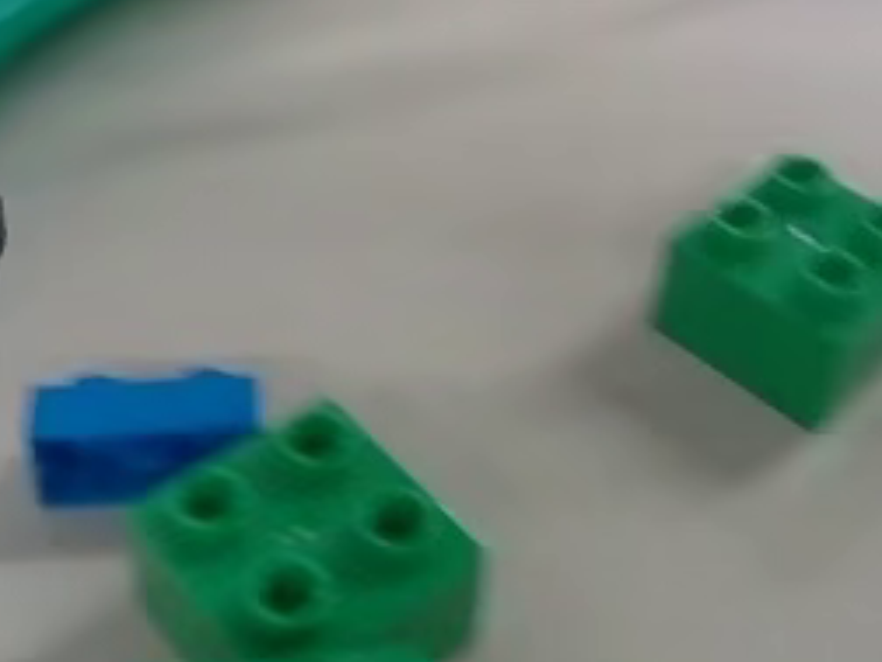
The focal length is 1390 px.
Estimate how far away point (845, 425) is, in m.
0.21
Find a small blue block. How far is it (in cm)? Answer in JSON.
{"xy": [110, 436], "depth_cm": 18.6}
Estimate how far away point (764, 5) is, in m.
0.29
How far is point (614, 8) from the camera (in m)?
0.29
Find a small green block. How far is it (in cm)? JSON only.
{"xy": [288, 548], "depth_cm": 16.7}
